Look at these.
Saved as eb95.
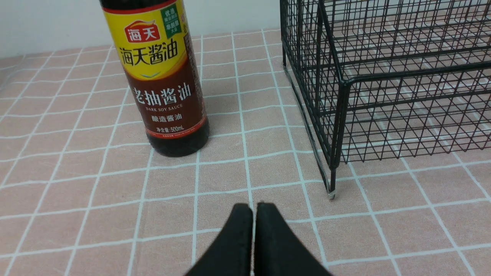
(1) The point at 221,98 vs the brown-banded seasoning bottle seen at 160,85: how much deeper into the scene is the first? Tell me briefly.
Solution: by 0.14 meters
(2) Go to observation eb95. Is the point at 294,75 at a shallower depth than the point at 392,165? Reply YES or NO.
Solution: NO
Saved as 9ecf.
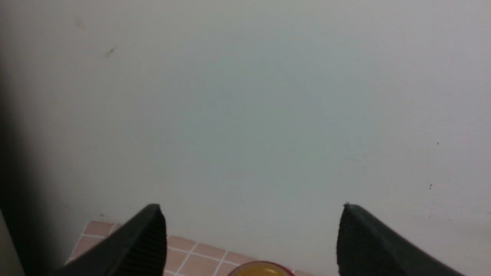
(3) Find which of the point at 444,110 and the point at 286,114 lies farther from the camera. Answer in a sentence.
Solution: I'd go with the point at 286,114.
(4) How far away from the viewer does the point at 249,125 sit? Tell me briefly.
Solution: Estimated at 0.40 meters.
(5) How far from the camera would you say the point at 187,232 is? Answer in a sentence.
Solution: The camera is 0.52 meters from the point at 187,232.
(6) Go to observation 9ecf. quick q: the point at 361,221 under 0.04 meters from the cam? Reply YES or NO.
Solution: NO
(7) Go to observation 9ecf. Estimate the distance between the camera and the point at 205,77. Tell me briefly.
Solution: 0.40 meters or so.
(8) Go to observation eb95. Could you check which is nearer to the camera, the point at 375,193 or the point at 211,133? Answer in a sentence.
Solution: The point at 375,193 is in front.
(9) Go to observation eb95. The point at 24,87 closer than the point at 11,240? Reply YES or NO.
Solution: NO
